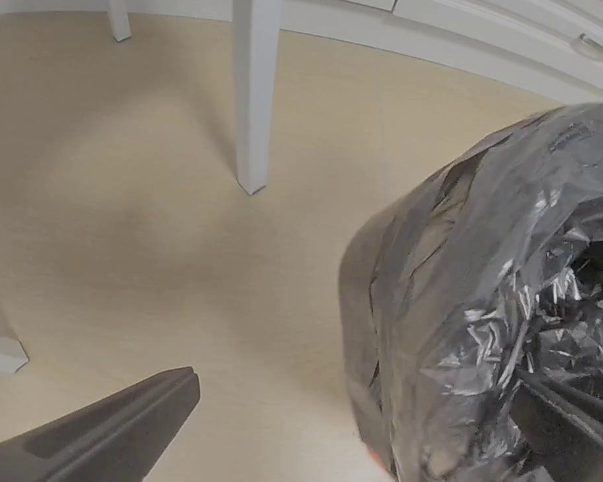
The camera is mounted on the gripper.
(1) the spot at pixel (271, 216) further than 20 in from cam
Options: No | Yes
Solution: No
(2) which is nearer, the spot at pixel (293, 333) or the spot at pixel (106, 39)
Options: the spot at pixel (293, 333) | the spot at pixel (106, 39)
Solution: the spot at pixel (293, 333)
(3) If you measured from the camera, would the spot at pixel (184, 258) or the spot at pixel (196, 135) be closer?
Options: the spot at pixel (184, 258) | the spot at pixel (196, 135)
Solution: the spot at pixel (184, 258)
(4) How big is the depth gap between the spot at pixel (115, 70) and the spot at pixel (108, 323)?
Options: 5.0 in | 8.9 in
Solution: 5.0 in
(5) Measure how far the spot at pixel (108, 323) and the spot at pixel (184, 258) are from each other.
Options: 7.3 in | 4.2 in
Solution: 4.2 in
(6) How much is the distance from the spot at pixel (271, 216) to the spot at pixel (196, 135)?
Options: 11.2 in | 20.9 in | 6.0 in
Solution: 6.0 in
